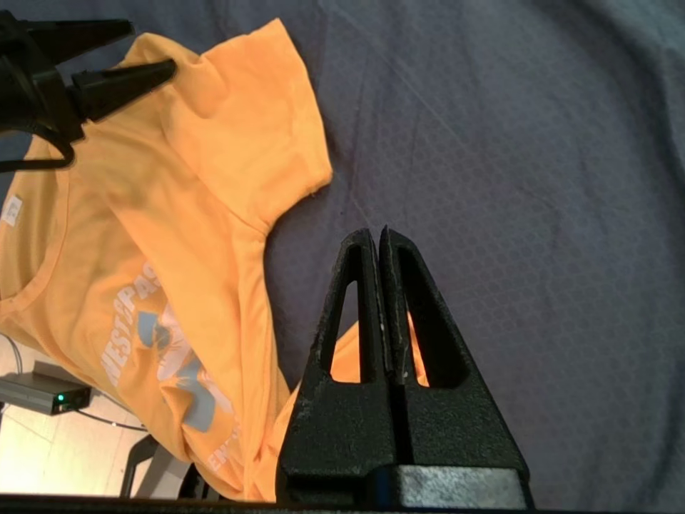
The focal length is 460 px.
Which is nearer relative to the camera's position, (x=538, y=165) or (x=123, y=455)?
(x=538, y=165)

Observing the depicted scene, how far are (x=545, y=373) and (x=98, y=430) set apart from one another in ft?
3.995

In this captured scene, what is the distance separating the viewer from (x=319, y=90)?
1.113ft

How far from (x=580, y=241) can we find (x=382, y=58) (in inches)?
7.12

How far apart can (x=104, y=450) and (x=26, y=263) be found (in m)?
0.939

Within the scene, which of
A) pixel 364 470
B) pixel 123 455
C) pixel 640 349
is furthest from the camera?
pixel 123 455

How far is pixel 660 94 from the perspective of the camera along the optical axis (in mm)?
256

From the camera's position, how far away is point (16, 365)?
128.8 centimetres

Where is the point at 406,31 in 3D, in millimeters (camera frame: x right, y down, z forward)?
(44, -158, 321)

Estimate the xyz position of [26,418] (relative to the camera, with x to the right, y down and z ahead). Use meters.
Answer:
(-0.895, 0.456, 1.269)

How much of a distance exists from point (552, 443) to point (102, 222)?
365 millimetres

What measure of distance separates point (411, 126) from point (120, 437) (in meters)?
1.142

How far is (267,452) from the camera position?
314 millimetres

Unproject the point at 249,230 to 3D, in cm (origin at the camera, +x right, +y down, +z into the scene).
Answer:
(-6.6, -1.9, 32.7)

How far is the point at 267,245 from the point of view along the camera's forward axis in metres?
0.341

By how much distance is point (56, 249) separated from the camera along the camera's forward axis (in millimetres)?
392

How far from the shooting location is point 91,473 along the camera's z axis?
3.807 ft

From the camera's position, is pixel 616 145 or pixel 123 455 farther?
pixel 123 455

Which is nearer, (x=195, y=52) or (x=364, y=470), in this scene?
(x=364, y=470)

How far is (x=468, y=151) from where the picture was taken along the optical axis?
297mm

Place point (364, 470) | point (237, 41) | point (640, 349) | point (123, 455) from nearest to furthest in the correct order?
point (364, 470) < point (640, 349) < point (237, 41) < point (123, 455)

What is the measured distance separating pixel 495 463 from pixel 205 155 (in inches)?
12.70

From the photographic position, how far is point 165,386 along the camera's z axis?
34.9cm
